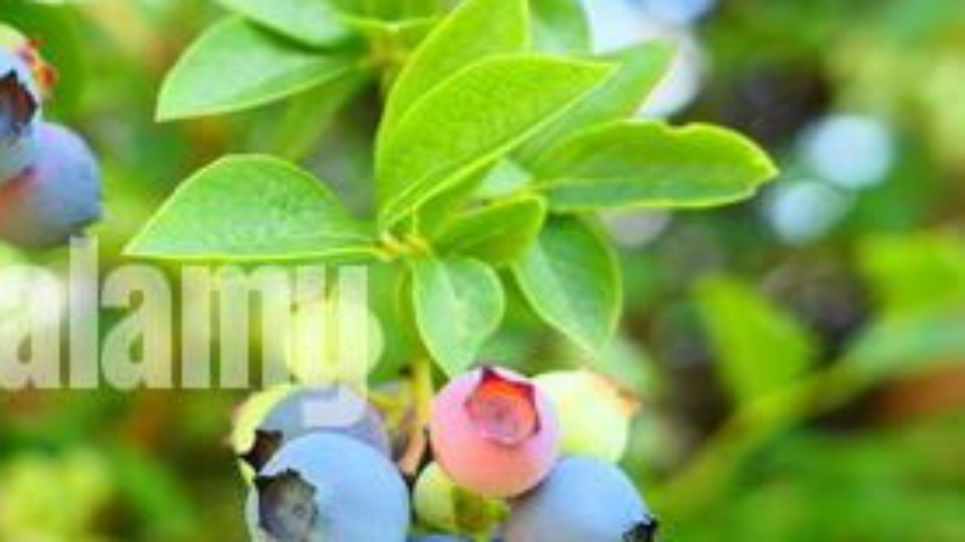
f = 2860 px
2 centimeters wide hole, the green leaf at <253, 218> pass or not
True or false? true
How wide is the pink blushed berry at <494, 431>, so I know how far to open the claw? 1 centimeter
